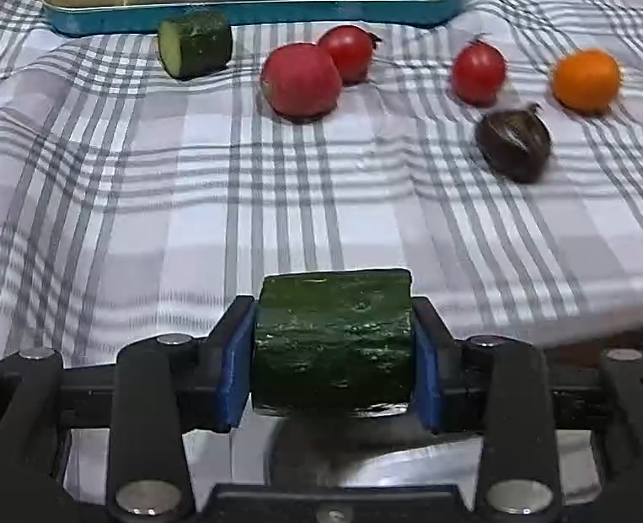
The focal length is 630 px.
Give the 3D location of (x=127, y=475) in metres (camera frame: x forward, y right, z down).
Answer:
(0.069, -0.023, 0.026)

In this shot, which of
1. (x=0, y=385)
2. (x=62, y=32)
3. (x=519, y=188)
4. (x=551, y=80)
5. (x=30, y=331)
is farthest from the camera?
(x=62, y=32)

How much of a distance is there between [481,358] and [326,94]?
0.23 m

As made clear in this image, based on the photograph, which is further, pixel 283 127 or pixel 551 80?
pixel 551 80

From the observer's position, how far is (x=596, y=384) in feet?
0.31

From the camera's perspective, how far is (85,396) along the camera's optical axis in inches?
3.75

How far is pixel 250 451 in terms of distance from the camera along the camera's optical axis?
18.6 cm

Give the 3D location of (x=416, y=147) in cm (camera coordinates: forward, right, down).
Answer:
(31.2, 4.8, -5.7)

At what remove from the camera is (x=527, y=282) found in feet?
0.83

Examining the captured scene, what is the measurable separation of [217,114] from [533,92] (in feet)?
0.63

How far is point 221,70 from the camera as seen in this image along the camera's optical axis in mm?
361

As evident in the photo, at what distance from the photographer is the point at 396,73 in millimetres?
362

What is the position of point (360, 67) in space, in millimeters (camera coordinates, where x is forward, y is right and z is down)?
(350, 22, -111)

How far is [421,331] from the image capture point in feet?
0.42

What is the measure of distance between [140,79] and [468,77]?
0.629 feet

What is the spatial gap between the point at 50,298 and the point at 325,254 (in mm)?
111

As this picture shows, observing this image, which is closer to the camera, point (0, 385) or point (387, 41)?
point (0, 385)

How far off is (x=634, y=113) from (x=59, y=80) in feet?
1.13

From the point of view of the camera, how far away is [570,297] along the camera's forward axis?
0.25 meters

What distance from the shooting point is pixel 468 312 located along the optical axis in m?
0.24

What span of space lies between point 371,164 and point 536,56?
0.18 meters

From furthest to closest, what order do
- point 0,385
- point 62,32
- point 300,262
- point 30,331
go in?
point 62,32 > point 300,262 > point 30,331 > point 0,385

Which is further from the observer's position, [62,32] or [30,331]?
[62,32]
